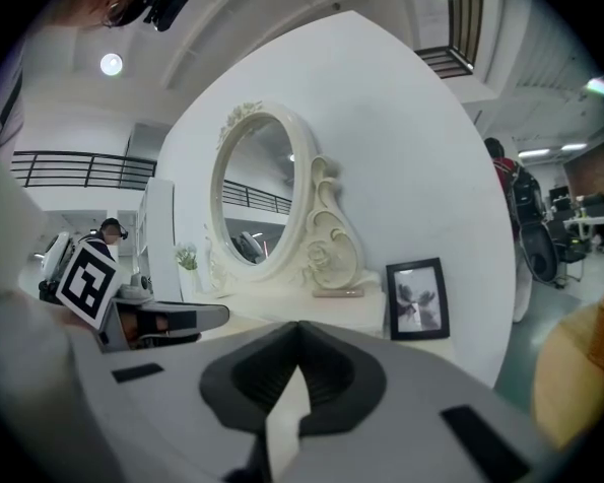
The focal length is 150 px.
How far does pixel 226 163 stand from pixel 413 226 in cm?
76.3

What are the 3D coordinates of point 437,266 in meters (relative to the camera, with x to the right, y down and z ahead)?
(0.266, 0.048, 0.244)

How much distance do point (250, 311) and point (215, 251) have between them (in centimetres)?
38.5

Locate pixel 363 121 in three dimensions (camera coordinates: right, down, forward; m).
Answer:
(0.161, -0.313, 0.324)

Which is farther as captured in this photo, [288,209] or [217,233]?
[217,233]

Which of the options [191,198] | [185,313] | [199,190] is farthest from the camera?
[191,198]

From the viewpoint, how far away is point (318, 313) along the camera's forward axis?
256 mm

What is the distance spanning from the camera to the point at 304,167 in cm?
35.6

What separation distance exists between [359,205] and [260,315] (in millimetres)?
327

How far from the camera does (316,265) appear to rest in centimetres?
33.8

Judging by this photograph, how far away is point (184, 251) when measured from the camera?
2.026 ft

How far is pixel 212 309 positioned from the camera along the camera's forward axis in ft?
0.449

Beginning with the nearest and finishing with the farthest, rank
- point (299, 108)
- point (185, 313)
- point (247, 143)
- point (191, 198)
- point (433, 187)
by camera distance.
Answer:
point (185, 313)
point (433, 187)
point (299, 108)
point (247, 143)
point (191, 198)

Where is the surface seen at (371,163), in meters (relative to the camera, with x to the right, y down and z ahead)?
(0.164, -0.185, 0.325)

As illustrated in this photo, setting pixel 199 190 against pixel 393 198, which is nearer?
pixel 393 198

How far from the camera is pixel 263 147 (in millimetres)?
508

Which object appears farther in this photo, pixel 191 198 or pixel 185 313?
pixel 191 198

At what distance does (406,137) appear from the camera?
0.901ft

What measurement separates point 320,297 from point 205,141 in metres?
1.022

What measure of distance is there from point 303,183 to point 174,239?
1.420m

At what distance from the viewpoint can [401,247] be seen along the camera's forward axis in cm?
29.4

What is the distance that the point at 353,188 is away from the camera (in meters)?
0.351

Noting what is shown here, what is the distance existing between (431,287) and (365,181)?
0.269 metres
